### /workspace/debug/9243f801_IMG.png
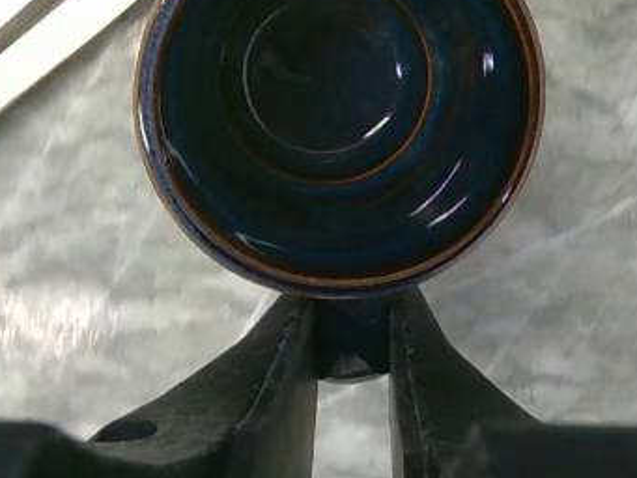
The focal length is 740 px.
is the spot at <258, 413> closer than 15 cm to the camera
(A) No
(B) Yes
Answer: (B) Yes
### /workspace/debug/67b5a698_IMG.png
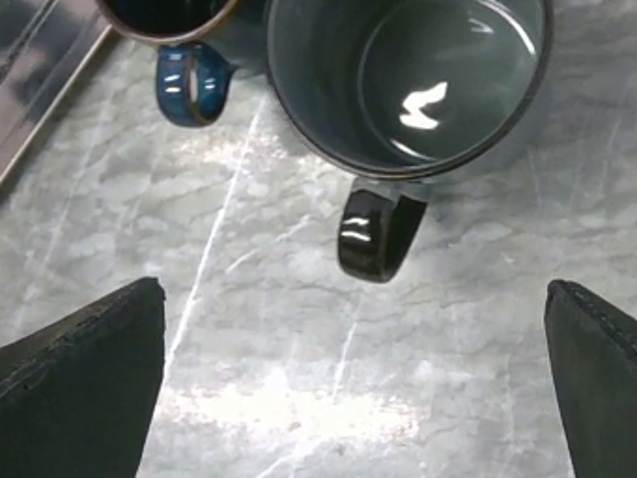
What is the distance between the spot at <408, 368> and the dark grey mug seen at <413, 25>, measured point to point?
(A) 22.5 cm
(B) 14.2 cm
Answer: (B) 14.2 cm
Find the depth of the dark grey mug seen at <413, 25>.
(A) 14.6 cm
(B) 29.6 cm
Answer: (B) 29.6 cm
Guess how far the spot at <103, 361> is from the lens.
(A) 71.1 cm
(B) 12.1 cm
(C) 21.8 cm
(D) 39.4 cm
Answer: (B) 12.1 cm
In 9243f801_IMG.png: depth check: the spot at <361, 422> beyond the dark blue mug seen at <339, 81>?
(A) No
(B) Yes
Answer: (B) Yes
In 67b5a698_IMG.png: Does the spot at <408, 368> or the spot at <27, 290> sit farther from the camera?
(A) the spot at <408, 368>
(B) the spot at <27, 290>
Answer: (B) the spot at <27, 290>
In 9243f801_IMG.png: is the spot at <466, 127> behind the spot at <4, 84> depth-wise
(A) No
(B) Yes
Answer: (A) No
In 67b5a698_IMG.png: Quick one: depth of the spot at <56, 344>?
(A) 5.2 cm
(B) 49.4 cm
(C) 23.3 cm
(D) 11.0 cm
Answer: (D) 11.0 cm
